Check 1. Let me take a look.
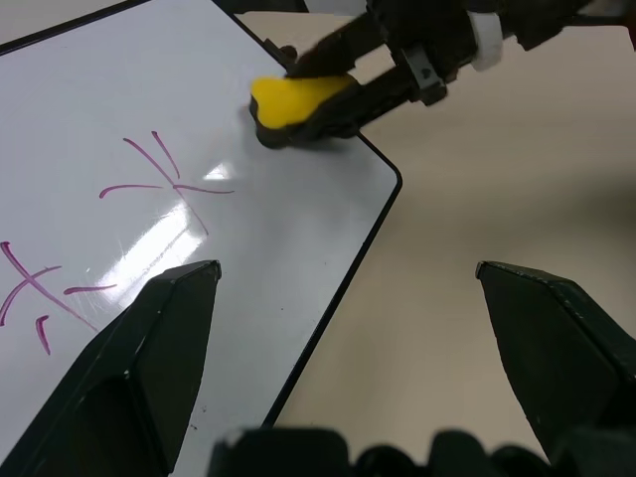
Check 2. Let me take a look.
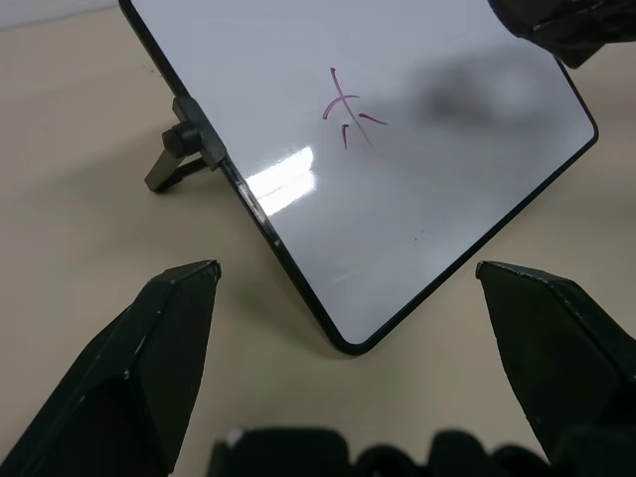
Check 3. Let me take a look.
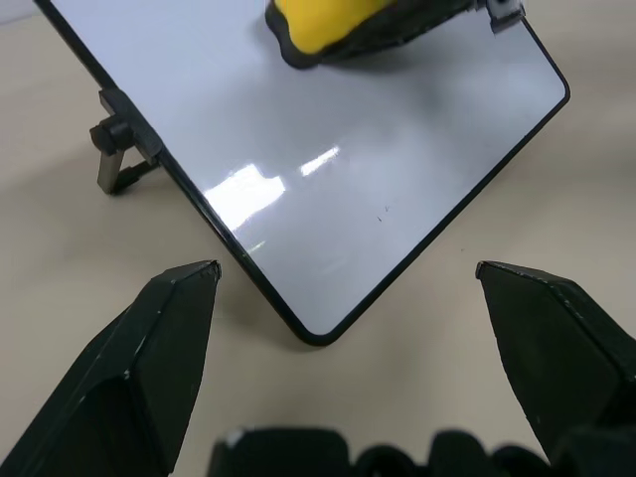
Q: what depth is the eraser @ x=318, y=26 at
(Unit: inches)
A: around 6.9 in
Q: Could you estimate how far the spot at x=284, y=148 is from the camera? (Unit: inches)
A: around 6.9 in
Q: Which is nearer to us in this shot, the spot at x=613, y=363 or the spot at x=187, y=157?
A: the spot at x=613, y=363
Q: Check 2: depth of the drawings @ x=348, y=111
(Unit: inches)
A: around 7.8 in
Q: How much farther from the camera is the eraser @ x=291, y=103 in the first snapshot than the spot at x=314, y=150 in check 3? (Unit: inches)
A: 1.7 in
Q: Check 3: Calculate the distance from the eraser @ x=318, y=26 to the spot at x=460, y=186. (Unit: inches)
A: around 4.4 in
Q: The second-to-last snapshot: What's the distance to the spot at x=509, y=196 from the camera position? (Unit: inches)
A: around 9.4 in
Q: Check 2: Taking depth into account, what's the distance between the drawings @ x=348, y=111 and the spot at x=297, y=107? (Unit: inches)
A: around 1.1 in
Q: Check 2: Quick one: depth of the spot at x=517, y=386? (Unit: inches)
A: around 3.3 in
